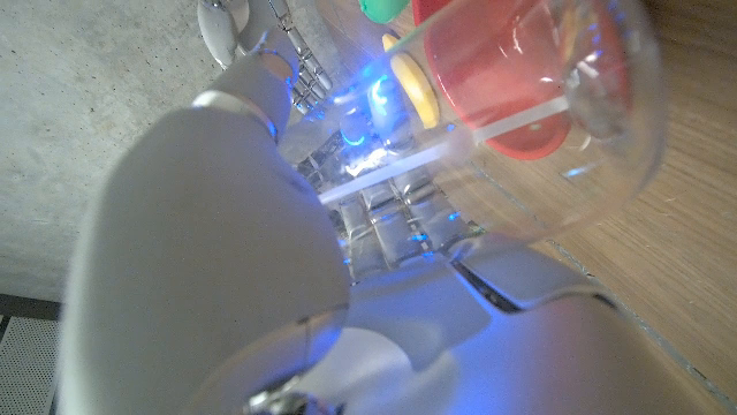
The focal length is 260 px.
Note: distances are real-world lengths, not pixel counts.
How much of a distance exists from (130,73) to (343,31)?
64.8cm

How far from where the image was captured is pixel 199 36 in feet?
2.582

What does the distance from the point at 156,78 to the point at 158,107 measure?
0.079 metres

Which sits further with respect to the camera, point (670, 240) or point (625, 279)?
point (625, 279)

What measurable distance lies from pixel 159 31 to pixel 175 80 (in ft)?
0.386

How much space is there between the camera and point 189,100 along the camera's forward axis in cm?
85.0

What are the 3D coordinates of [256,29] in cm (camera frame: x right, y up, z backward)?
(-15.2, 24.2, -36.9)

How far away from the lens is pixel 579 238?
302 mm

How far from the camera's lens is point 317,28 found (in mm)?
933

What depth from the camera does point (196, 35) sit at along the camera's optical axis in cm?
78.3

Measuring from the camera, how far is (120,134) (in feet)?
2.730

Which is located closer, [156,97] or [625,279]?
[625,279]

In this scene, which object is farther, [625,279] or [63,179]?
[63,179]

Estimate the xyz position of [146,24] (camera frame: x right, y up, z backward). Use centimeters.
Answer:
(-61.7, 49.5, -73.8)

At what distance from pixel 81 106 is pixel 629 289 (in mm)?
1288

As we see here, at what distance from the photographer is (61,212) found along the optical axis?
0.879 meters

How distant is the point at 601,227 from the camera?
262 millimetres
